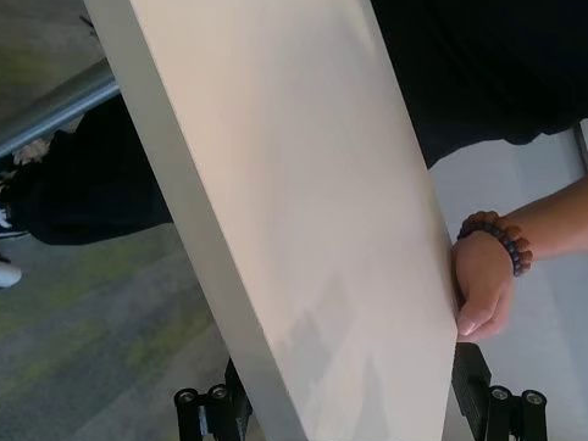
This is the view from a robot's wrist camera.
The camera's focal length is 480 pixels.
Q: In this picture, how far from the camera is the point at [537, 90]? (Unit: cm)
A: approximately 49.1 cm
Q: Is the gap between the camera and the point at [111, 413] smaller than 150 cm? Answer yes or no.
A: yes
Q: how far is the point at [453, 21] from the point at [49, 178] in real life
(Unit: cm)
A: approximately 65.5 cm
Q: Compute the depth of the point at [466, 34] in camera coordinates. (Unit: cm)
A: approximately 48.0 cm
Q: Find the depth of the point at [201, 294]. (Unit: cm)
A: approximately 136.1 cm
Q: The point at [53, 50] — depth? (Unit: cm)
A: approximately 114.4 cm
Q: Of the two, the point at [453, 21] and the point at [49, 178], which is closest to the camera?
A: the point at [453, 21]
